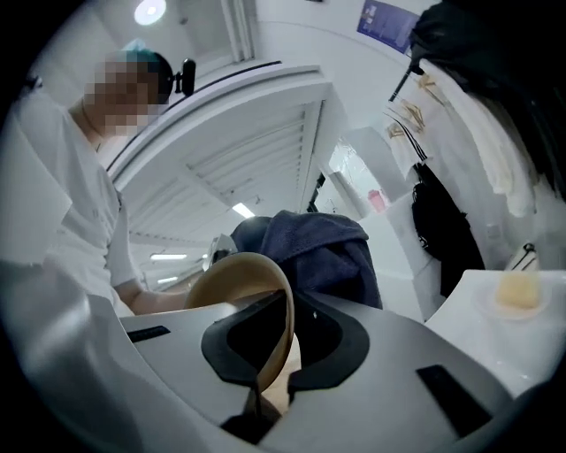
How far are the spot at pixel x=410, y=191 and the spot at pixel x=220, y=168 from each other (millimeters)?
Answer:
2300
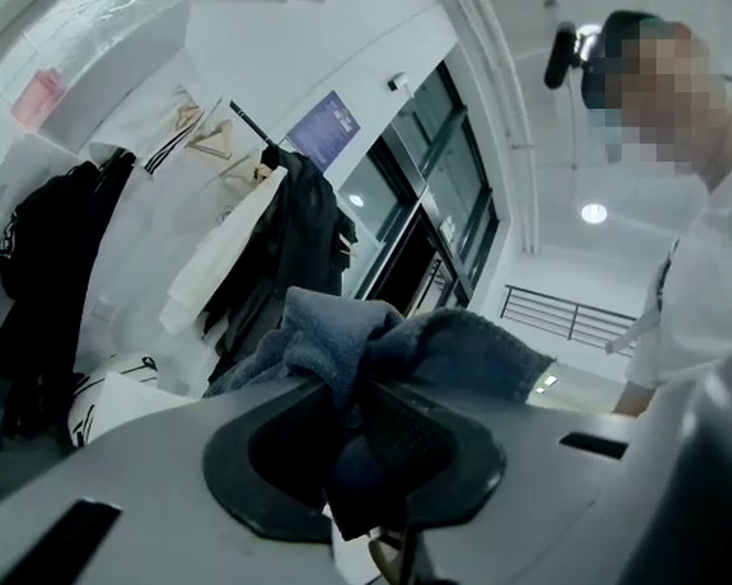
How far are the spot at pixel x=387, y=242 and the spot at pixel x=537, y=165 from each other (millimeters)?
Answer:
3495
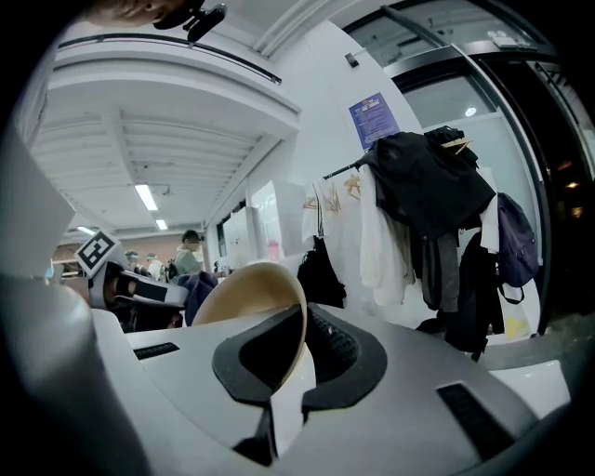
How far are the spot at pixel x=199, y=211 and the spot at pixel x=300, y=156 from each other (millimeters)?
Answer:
4050
